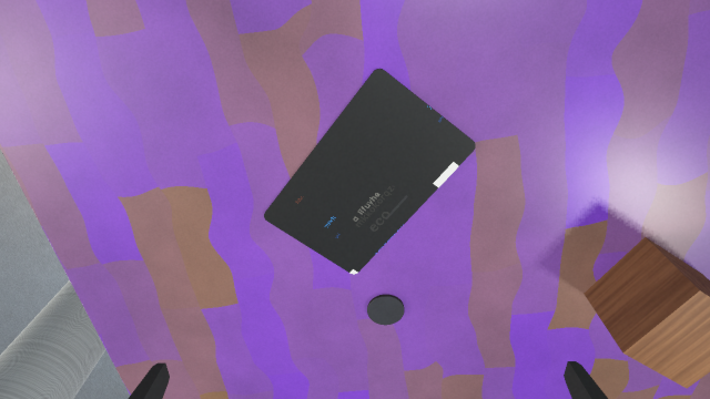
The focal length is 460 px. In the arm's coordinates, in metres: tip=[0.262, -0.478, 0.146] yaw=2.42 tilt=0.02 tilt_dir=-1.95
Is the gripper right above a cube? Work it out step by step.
Cube: at (657, 311)
Going straight down, the gripper lands at: (364, 184)
Offset right in the picture ≈ 0.121 m
Offset up in the picture ≈ -0.043 m
Picture right, in the arm's axes = (cos(yaw), sin(yaw)) = (cos(2.42), sin(2.42)) = (-0.751, 0.661)
Picture up, in the arm's axes = (-sin(yaw), cos(yaw)) = (-0.661, -0.751)
Move = offset right × picture right + offset up × picture up = 0.121 × (-0.751, 0.661) + (-0.043) × (-0.661, -0.751) = (-0.062, 0.112) m
Goal = tip + move = (0.262, -0.478) + (-0.062, 0.112) = (0.200, -0.366) m
Length of the move = √((-0.062)² + 0.112²) = 0.128 m
Lined up (within 0.02 m)? 0.128 ≥ 0.02, so no
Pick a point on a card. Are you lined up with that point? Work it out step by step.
Card: at (368, 173)
Going straight down, the gripper lands at: (364, 184)
Offset right in the picture ≈ 0.002 m
Offset up in the picture ≈ 0.005 m
Picture right, in the arm's axes = (cos(yaw), sin(yaw)) = (cos(2.42), sin(2.42)) = (-0.751, 0.661)
Picture up, in the arm's axes = (-sin(yaw), cos(yaw)) = (-0.661, -0.751)
Move = offset right × picture right + offset up × picture up = 0.002 × (-0.751, 0.661) + 0.005 × (-0.661, -0.751) = (-0.005, -0.002) m
Goal = tip + move = (0.262, -0.478) + (-0.005, -0.002) = (0.257, -0.480) m
Length of the move = √((-0.005)² + (-0.002)²) = 0.005 m
Lined up (within 0.02 m)? 0.005 < 0.02, so yes
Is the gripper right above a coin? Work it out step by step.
Coin: at (385, 309)
Going straight down, the gripper lands at: (364, 184)
Offset right in the picture ≈ 0.011 m
Offset up in the picture ≈ -0.070 m
Picture right, in the arm's axes = (cos(yaw), sin(yaw)) = (cos(2.42), sin(2.42)) = (-0.751, 0.661)
Picture up, in the arm's axes = (-sin(yaw), cos(yaw)) = (-0.661, -0.751)
Move = offset right × picture right + offset up × picture up = 0.011 × (-0.751, 0.661) + (-0.070) × (-0.661, -0.751) = (0.038, 0.060) m
Goal = tip + move = (0.262, -0.478) + (0.038, 0.060) = (0.300, -0.418) m
Length of the move = √(0.038² + 0.060²) = 0.071 m
Lined up (within 0.02 m)? 0.071 ≥ 0.02, so no
